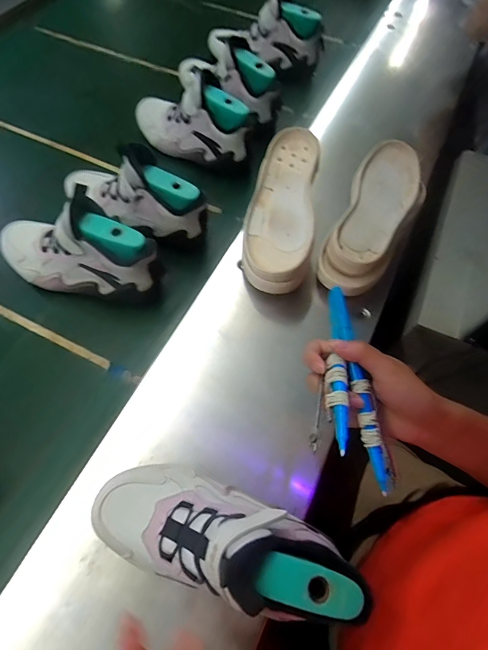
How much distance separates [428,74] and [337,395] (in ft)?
3.456

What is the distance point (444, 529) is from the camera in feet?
1.180

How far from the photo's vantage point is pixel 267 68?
59.9 centimetres

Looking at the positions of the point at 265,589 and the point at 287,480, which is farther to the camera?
the point at 287,480

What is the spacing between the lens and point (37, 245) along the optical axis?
0.500 m

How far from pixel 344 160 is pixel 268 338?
425 millimetres

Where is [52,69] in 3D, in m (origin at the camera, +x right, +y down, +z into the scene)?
(-0.412, -0.549, 0.789)

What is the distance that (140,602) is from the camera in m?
0.348

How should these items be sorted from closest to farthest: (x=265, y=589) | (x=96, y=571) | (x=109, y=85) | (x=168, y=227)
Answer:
(x=265, y=589) → (x=96, y=571) → (x=168, y=227) → (x=109, y=85)

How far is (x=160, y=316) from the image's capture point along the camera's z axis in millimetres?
560

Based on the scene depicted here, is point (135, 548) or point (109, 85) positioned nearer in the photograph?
point (135, 548)

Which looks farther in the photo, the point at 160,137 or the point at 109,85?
the point at 109,85

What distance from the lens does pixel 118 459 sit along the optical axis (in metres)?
0.410

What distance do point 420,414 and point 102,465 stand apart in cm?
33.1

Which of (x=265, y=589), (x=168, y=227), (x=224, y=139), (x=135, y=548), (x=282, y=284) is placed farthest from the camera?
(x=224, y=139)

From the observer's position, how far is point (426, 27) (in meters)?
0.792

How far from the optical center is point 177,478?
1.194 feet

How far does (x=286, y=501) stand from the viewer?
0.393 m

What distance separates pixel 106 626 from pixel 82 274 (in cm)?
38.6

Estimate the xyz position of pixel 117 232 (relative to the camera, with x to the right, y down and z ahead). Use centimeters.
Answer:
(-15.1, -11.1, 43.9)

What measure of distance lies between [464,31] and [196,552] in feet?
3.093

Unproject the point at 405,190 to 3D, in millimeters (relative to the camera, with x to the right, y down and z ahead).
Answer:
(233, -194, 530)

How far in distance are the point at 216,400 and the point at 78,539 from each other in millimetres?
196
